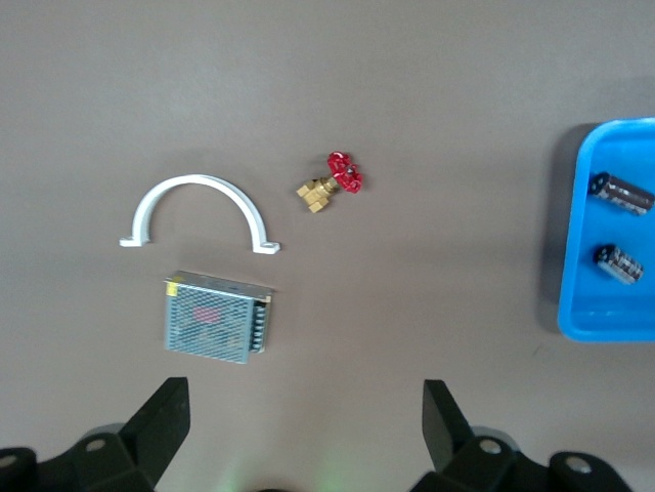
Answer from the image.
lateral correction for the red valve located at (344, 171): Right 2.5 cm.
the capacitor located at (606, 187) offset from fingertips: Right 31.5 cm, up 10.8 cm, forward 28.2 cm.
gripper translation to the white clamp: Left 23.1 cm, up 4.8 cm, forward 33.9 cm.
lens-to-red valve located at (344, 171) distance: 43.9 cm.
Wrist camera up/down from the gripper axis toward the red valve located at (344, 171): Up.
